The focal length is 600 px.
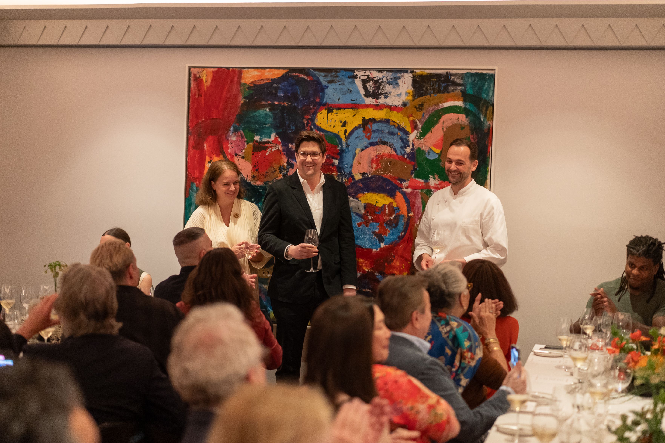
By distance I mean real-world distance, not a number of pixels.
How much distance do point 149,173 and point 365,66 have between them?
197 cm

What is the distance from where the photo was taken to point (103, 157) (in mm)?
5027

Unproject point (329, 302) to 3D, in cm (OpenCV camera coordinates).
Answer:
(-1, 23, 169)

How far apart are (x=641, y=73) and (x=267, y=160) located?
9.48ft

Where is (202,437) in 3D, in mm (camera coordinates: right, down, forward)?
(-291, 484, 1344)

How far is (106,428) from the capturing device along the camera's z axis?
1.78m

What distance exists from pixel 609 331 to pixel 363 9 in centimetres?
286

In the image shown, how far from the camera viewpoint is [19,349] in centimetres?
235

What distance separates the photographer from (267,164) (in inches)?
187

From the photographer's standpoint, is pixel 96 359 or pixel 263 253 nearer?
pixel 96 359

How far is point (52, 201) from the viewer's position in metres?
5.09

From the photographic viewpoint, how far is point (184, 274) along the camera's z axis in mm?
3238

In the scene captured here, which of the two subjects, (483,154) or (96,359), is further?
(483,154)

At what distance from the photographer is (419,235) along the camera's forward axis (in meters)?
4.49

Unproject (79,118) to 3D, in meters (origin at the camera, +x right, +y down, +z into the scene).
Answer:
(-2.13, -0.87, 5.05)

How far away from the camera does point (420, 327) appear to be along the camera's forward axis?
2.16 metres

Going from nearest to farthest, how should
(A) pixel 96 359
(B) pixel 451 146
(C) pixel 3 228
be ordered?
(A) pixel 96 359 < (B) pixel 451 146 < (C) pixel 3 228

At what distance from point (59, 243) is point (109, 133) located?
1.04m

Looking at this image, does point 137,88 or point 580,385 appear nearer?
point 580,385

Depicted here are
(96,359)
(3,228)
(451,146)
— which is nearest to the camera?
(96,359)

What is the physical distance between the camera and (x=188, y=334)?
143cm

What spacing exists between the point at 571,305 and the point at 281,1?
3.23m

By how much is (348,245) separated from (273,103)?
52.7 inches
